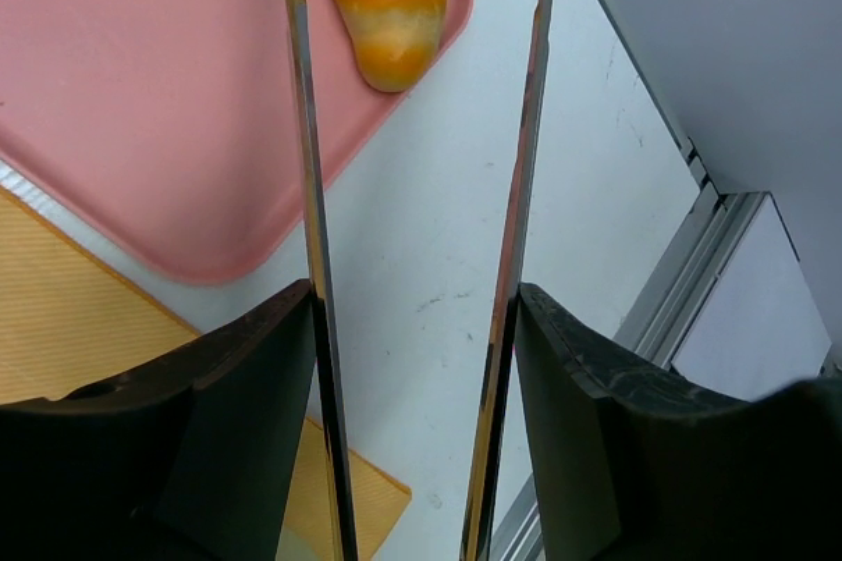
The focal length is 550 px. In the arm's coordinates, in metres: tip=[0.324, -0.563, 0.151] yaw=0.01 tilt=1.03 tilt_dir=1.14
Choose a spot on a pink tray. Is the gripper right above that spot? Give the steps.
Pink tray: at (146, 112)
Going straight down, the gripper lands at: (267, 269)
Error right in the picture ≈ -0.050 m
Error up in the picture ≈ 0.066 m
Picture right, in the arm's axes = (cos(yaw), sin(yaw)) = (cos(0.01), sin(0.01)) = (1.000, 0.010)
Picture up, in the arm's axes = (-sin(yaw), cos(yaw)) = (-0.010, 1.000)
Move = error right × picture right + error up × picture up = -0.050 × (1.000, 0.010) + 0.066 × (-0.010, 1.000) = (-0.051, 0.066) m
New position = tip + move = (0.324, -0.563) + (-0.051, 0.066) = (0.273, -0.497) m
Distance to move = √((-0.051)² + 0.066²) = 0.083 m
Lined up (within 0.02 m)? 0.083 ≥ 0.02, so no
